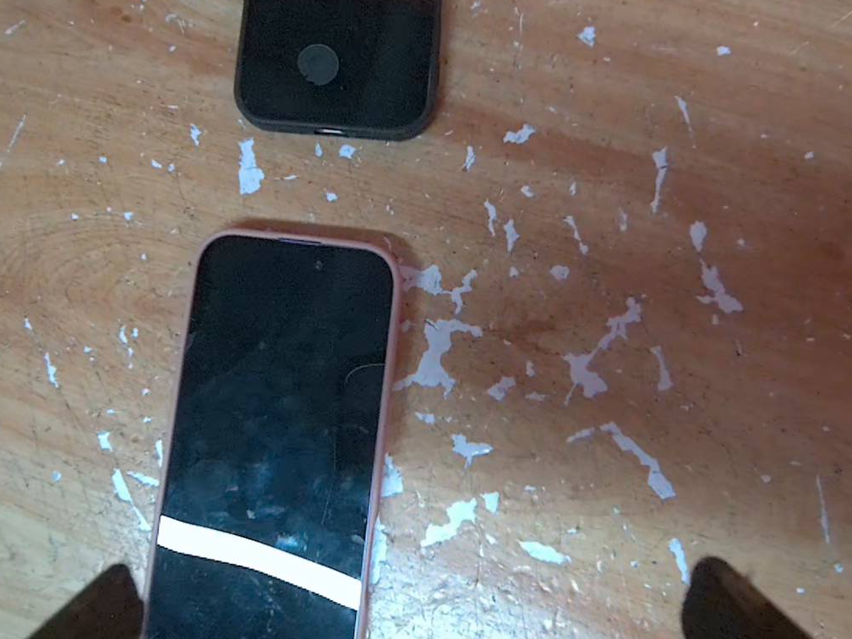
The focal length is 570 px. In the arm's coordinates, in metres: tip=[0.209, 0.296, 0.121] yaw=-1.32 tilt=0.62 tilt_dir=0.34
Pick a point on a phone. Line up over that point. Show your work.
Phone: pixel (269, 483)
Going straight down, the gripper lands at: (441, 473)
Error right in the picture ≈ -0.058 m
Error up in the picture ≈ -0.003 m
Picture right, in the arm's axes = (cos(yaw), sin(yaw)) = (cos(-1.32), sin(-1.32)) = (0.248, -0.969)
Picture up, in the arm's axes = (-sin(yaw), cos(yaw)) = (0.969, 0.248)
Move = error right × picture right + error up × picture up = -0.058 × (0.248, -0.969) + (-0.003) × (0.969, 0.248) = (-0.017, 0.055) m
Target = tip + move = (0.209, 0.296) + (-0.017, 0.055) = (0.192, 0.351) m
Distance to move = √((-0.017)² + 0.055²) = 0.058 m
Lined up to begin with (within 0.02 m)? 0.058 ≥ 0.02, so no
